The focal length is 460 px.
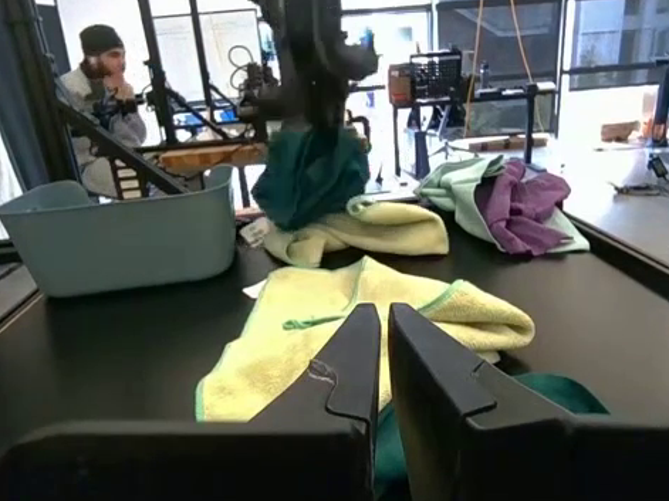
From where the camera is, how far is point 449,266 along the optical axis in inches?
22.82

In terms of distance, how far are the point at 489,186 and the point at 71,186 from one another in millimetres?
618

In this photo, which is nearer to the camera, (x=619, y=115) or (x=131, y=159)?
(x=131, y=159)

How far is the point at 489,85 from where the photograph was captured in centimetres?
422.6

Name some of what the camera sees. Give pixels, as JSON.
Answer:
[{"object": "person", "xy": [101, 81]}]

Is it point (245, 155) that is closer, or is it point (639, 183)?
point (245, 155)

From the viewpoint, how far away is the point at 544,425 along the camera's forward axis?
42mm

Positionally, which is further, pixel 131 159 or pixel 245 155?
pixel 245 155

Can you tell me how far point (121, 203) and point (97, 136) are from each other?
0.762 feet

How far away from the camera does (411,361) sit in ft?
0.270

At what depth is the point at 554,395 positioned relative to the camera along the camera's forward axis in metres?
0.280

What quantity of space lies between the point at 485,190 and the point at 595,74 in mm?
4487

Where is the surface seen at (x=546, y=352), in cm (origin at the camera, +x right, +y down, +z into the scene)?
(18.1, 8.7, 38.7)

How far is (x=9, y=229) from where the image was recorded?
53.4 centimetres

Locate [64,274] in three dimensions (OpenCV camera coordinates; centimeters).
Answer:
(-32.5, 2.9, 56.3)

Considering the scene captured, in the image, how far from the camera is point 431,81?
389.4 centimetres

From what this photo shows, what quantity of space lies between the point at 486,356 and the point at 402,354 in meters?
0.320

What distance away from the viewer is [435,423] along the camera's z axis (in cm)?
7.1
